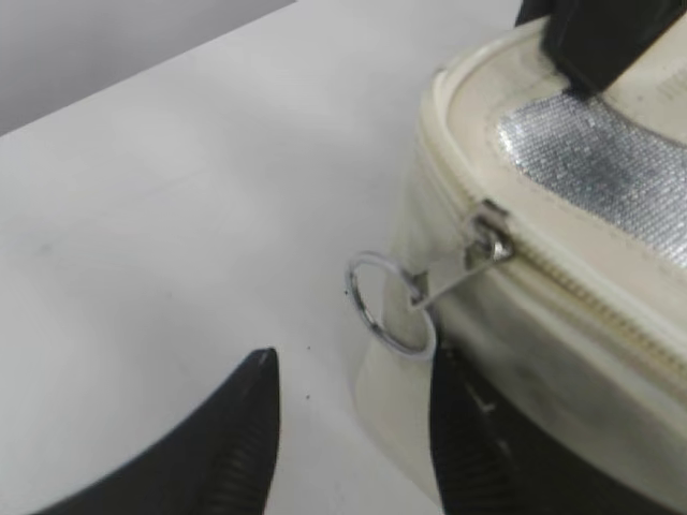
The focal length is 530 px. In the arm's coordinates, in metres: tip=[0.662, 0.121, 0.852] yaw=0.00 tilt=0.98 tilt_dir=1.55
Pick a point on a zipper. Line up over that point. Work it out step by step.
Zipper: at (580, 291)
Where the gripper would land: (341, 483)
Gap right in the image ≈ 0.035 m
Gap up in the image ≈ 0.004 m
Image right, in the arm's axes = (cos(yaw), sin(yaw)) = (cos(0.00), sin(0.00)) = (1.000, 0.000)
Image up, in the arm's axes = (-sin(yaw), cos(yaw)) = (0.000, 1.000)
Move = gap right * image right + gap up * image up = 0.035 * (1.000, 0.000) + 0.004 * (0.000, 1.000) = (0.035, 0.004) m
New position = tip + move = (0.662, 0.121) + (0.035, 0.004) = (0.697, 0.125) m
Length of the move = sqrt(0.035^2 + 0.004^2) = 0.035 m
Lined up before moving (within 0.02 m)? 0.035 >= 0.02, so no
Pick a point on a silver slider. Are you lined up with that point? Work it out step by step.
Silver slider: at (488, 241)
Where the gripper would land: (341, 483)
Gap right in the image ≈ 0.022 m
Gap up in the image ≈ 0.015 m
Image right, in the arm's axes = (cos(yaw), sin(yaw)) = (cos(0.00), sin(0.00)) = (1.000, 0.000)
Image up, in the arm's axes = (-sin(yaw), cos(yaw)) = (0.000, 1.000)
Move = gap right * image right + gap up * image up = 0.022 * (1.000, 0.000) + 0.015 * (0.000, 1.000) = (0.022, 0.015) m
New position = tip + move = (0.662, 0.121) + (0.022, 0.015) = (0.684, 0.136) m
Length of the move = sqrt(0.022^2 + 0.015^2) = 0.027 m
Lined up (within 0.02 m)? 0.027 >= 0.02, so no
